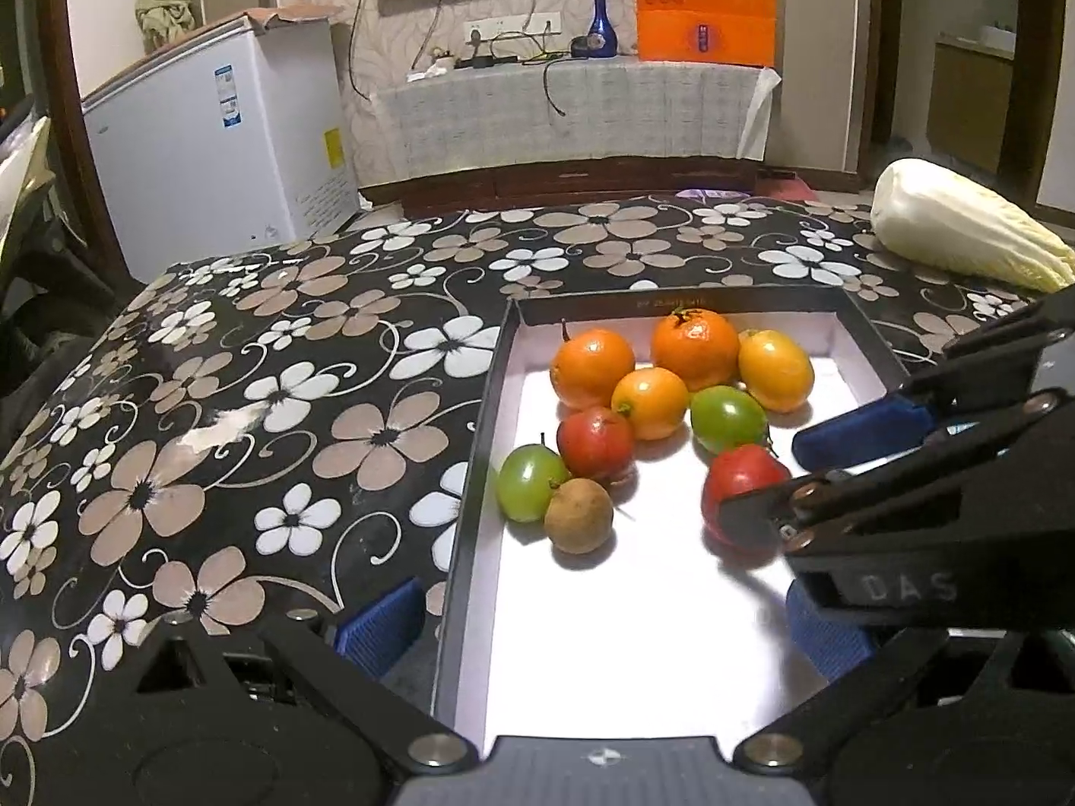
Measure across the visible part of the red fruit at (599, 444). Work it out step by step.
Physical span ≈ 2.9 cm
Endpoints: (557, 444), (633, 444)
Span in the image = 633 - 557 = 76 px
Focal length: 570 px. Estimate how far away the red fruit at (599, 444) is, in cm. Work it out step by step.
Distance = focal length * physical span / span in the image = 570 * 2.9 / 76 = 21.8 cm
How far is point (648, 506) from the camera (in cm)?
22.5
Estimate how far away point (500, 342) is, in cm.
24.6
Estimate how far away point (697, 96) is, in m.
1.435
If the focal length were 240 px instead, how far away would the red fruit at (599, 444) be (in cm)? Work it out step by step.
Distance = focal length * physical span / span in the image = 240 * 2.9 / 76 = 9.2 cm
